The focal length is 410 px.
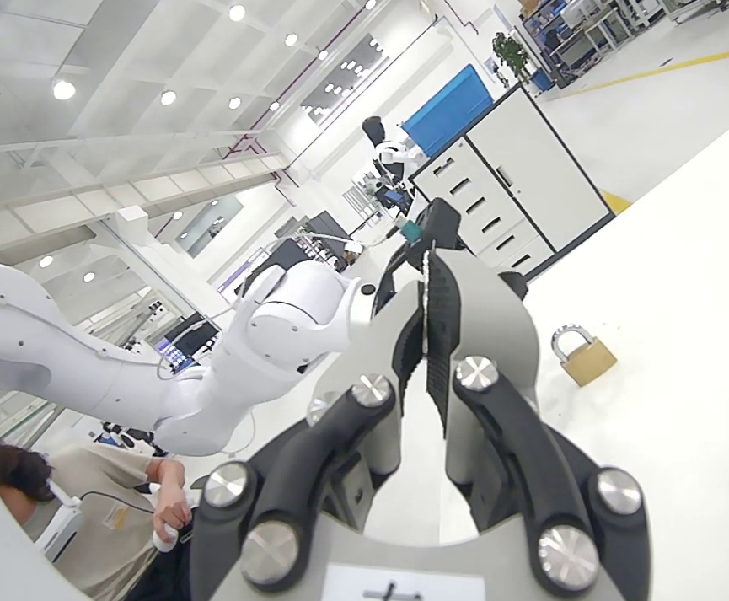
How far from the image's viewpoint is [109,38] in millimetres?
3682

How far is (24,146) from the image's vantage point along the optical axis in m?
3.845

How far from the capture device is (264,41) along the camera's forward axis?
5397 mm

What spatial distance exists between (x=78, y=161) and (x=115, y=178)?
688mm

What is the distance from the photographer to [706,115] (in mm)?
2100

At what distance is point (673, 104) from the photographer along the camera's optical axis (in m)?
2.571

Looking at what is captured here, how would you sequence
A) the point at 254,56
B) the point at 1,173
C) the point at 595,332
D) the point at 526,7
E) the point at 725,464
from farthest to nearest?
the point at 254,56
the point at 526,7
the point at 1,173
the point at 595,332
the point at 725,464

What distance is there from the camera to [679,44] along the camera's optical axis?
337.0cm

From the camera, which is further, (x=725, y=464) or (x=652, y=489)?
(x=652, y=489)

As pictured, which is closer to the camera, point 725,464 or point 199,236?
point 725,464

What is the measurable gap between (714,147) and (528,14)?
18.558 feet

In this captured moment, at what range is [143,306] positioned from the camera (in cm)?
588.3

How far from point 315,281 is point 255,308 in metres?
0.068

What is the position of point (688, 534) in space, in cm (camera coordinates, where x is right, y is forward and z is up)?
(19.5, 21.9, -14.2)

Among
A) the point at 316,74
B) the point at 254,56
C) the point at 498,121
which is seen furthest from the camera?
the point at 316,74

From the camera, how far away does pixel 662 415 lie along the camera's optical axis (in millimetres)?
288

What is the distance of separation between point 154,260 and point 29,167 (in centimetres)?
151.0

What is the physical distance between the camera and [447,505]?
1.410ft

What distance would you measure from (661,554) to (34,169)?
5540 mm

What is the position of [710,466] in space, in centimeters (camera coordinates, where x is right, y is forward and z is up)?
(22.3, 23.3, -10.8)

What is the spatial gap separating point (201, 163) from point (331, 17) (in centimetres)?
297.9

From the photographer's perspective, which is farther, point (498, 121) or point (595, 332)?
point (498, 121)

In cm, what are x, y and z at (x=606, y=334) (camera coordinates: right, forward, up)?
(26.1, 40.5, -3.6)
